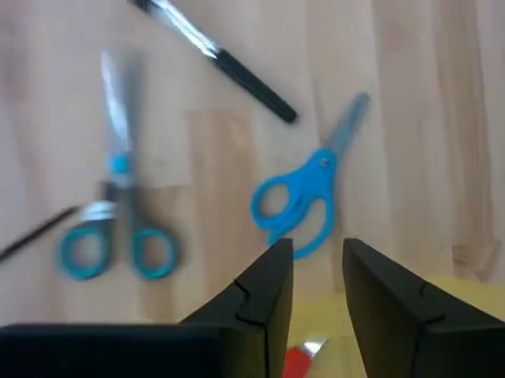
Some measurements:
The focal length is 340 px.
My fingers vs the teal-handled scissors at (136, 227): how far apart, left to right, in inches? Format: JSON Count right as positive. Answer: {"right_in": -4.3}
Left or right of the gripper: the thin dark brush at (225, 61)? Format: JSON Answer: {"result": "left"}
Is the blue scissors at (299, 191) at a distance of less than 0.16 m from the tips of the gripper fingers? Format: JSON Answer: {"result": true}
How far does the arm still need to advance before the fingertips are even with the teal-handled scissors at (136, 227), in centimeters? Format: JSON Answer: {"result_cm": 10.4}
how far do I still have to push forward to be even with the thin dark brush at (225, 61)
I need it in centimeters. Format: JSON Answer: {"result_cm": 13.6}
